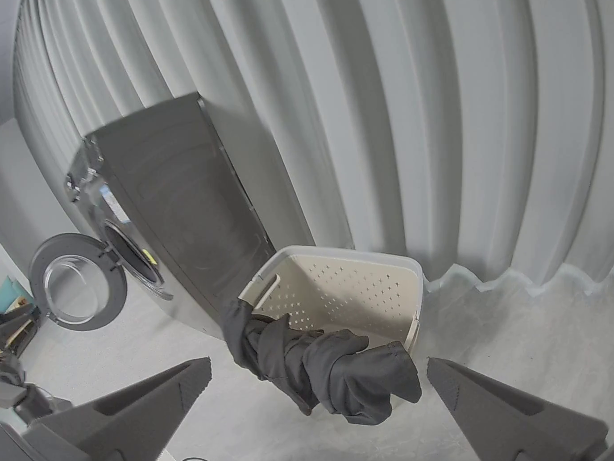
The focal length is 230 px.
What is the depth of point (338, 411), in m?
0.381
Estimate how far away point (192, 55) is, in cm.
55.1
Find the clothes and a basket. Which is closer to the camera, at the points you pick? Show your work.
Clothes: at (322, 365), depth ≈ 34.8 cm
Basket: at (348, 286), depth ≈ 61.3 cm
Comparison: 34.8 < 61.3
Closer to the camera: clothes
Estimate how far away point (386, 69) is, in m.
0.465
